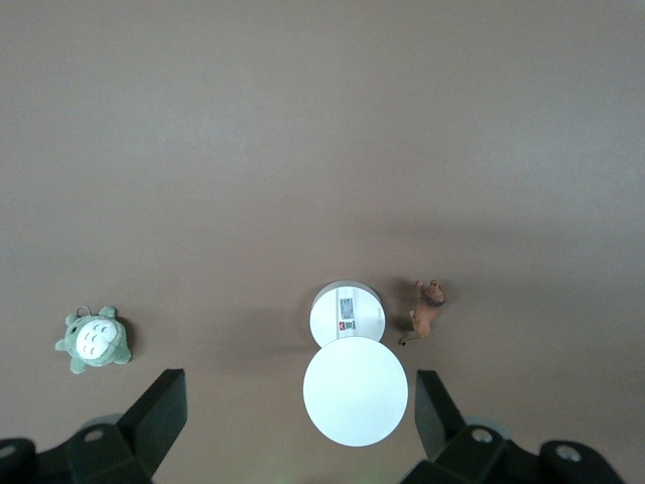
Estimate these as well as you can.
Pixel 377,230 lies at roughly 24 inches from the camera.
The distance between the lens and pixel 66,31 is 23 inches.
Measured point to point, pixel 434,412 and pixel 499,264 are 22 inches apart.
